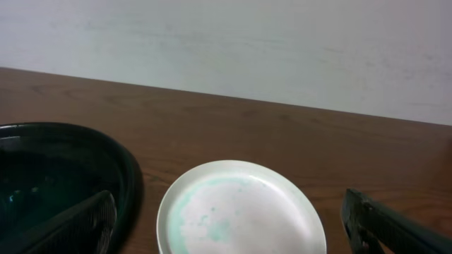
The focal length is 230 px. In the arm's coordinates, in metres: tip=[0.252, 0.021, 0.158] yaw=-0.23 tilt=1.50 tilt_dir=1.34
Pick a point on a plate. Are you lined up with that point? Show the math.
Plate: pixel (240, 207)
Where the gripper would land if lowered straight down: below the picture
Error right in the picture ≈ 0.030 m
Error up in the picture ≈ 0.138 m
Picture right, in the arm's axes = (cos(yaw), sin(yaw)) = (cos(-0.23), sin(-0.23)) = (0.974, -0.228)
Picture up, in the arm's axes = (-sin(yaw), cos(yaw)) = (0.228, 0.974)
Move = error right × picture right + error up × picture up = 0.030 × (0.974, -0.228) + 0.138 × (0.228, 0.974) = (0.061, 0.128) m
Goal = tip + move = (0.252, 0.021) + (0.061, 0.128) = (0.313, 0.149) m
Distance to move = √(0.061² + 0.128²) = 0.142 m
Lined up (within 0.02 m)? 0.142 ≥ 0.02, so no
